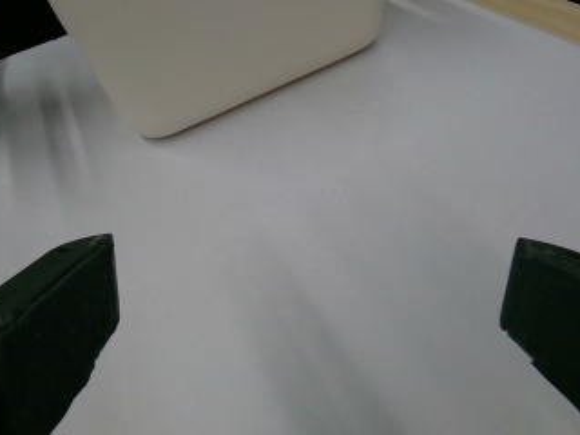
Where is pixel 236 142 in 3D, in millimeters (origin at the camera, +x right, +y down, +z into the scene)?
(-42, -59, 308)

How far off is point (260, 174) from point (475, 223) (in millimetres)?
142

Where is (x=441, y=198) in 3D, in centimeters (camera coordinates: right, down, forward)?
(9.3, -1.2, 24.8)

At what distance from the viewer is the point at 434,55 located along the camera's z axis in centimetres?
34.4

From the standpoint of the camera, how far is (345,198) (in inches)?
10.15

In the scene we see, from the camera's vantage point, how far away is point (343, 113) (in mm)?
312

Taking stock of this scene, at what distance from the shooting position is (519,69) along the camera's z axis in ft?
1.04

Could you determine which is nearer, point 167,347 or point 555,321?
point 555,321

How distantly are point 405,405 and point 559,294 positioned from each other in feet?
0.43

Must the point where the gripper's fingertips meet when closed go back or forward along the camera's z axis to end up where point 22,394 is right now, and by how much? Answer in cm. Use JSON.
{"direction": "back", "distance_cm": 5.7}

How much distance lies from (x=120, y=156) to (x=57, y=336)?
10.94 inches

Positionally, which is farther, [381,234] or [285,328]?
[381,234]

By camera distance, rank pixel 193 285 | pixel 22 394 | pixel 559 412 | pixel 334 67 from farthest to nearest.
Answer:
pixel 334 67 → pixel 193 285 → pixel 559 412 → pixel 22 394

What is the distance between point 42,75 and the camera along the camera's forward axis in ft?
1.36

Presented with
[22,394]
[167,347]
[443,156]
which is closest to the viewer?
[22,394]

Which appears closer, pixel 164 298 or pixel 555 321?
pixel 555 321

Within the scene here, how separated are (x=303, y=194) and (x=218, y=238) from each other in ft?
0.21

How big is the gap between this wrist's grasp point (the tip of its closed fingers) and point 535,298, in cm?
5.8

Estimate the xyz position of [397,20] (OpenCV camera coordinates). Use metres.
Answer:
(0.104, -0.191, 0.387)

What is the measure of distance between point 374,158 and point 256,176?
0.273 feet

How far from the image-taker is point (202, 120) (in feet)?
1.03

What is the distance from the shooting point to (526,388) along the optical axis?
176 mm

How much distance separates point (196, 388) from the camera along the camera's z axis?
0.638 feet

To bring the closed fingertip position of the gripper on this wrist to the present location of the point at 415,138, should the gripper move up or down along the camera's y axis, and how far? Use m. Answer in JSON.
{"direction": "up", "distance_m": 0.062}

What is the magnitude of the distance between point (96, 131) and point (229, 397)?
0.27m

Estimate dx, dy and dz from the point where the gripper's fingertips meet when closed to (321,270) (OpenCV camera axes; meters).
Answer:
(0.015, 0.024, 0.114)

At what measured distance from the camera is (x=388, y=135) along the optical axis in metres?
0.29
